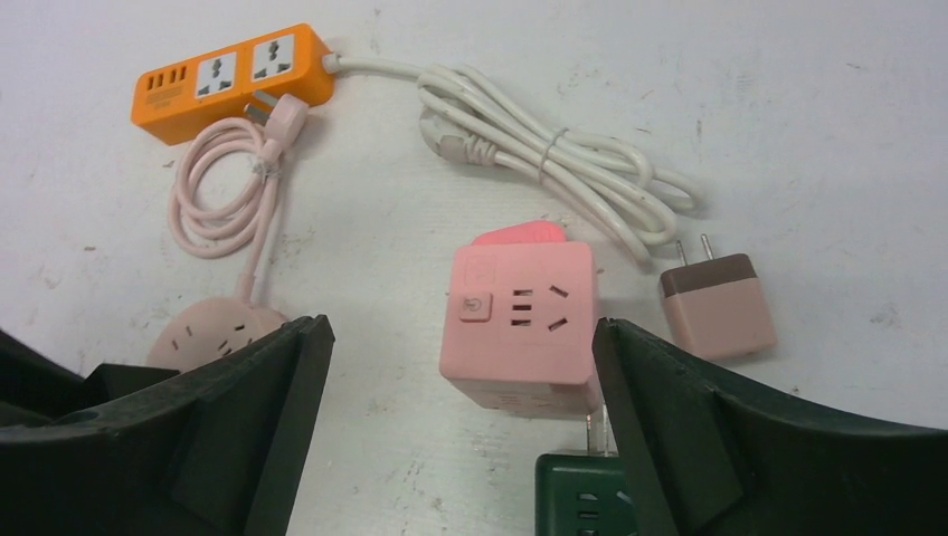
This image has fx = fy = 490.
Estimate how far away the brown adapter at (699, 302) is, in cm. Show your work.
Real span ≈ 4.3 cm
Opposite edges: (666, 313), (759, 283)
Apparent span = √((759 − 666)² + (313 − 283)²) = 98 px
Distance from the camera = focal length × real span ÷ apparent span = 490 × 4.3 ÷ 98 = 21.5 cm
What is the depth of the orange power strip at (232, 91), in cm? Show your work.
Real span ≈ 5.4 cm
Opposite edges: (220, 49), (239, 115)
Apparent span = √((239 − 220)² + (115 − 49)²) = 69 px
Distance from the camera = focal length × real span ÷ apparent span = 490 × 5.4 ÷ 69 = 38.3 cm
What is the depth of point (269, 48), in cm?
35.1
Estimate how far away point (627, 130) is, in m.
0.286
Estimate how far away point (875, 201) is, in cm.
23.8
